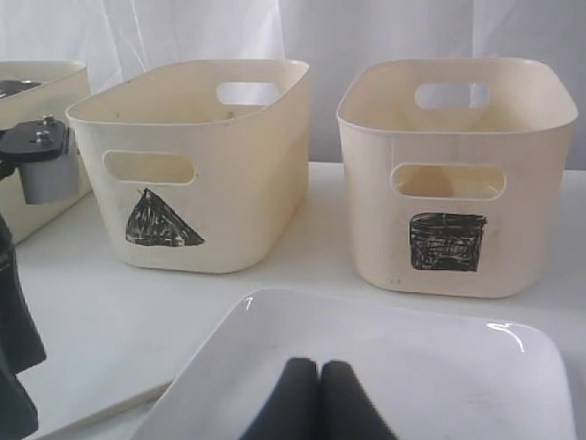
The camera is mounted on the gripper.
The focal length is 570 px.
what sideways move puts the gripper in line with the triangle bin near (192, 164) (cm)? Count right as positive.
-9.7
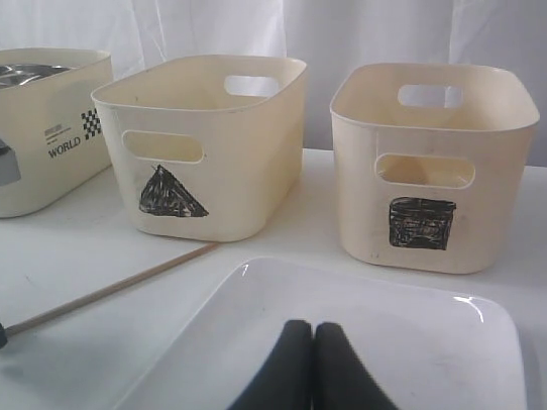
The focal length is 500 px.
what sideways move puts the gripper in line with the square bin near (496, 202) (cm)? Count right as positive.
+15.0
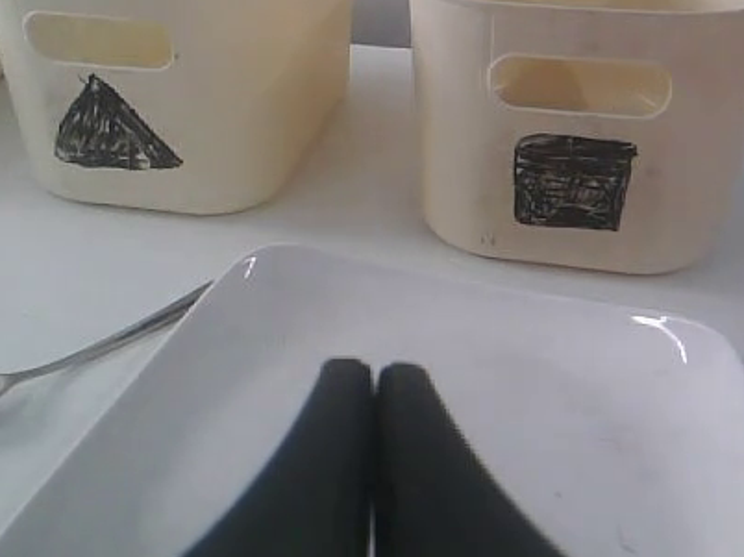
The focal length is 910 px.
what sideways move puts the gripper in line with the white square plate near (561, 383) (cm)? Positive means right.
+8.1
